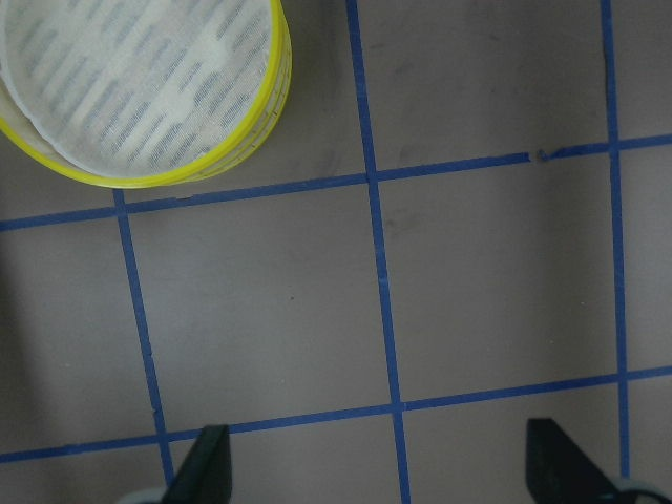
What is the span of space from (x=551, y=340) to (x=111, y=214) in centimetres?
45.8

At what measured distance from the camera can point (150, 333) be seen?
19.17 inches

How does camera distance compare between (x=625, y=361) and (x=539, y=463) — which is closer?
(x=539, y=463)

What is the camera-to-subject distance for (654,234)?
487mm

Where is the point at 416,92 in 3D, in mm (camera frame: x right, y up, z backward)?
(70, 148, -461)

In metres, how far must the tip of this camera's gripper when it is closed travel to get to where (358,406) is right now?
0.361

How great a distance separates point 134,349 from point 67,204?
15.6 centimetres

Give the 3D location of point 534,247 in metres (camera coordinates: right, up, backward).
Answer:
(0.193, 0.002, -0.486)

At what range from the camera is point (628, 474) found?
20.67 inches

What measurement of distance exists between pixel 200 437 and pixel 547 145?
44.0 centimetres

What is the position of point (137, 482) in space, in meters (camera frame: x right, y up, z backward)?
(-0.217, -0.247, -0.511)

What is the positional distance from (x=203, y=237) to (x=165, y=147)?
0.119 metres

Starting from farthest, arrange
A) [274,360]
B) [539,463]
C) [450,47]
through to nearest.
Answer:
[274,360], [450,47], [539,463]

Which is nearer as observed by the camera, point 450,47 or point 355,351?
point 450,47

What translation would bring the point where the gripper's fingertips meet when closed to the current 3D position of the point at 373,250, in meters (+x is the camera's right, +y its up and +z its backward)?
(0.020, 0.058, -0.322)

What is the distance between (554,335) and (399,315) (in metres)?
0.163

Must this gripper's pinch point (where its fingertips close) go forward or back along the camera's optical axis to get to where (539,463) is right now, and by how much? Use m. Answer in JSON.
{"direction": "back", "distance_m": 0.023}

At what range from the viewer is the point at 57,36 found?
1.174 feet

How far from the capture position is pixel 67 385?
0.492 meters

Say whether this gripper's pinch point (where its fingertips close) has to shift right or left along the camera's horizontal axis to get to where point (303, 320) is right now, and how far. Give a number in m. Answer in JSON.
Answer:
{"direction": "left", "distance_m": 0.050}

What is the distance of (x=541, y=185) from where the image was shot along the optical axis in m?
0.477

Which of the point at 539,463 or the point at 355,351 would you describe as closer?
the point at 539,463

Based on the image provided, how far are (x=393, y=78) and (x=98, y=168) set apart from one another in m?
0.269

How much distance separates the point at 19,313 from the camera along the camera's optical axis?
18.89 inches

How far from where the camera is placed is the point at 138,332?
0.487 m

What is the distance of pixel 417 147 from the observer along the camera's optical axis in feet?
1.536

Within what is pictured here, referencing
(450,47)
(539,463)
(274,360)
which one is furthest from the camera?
(274,360)
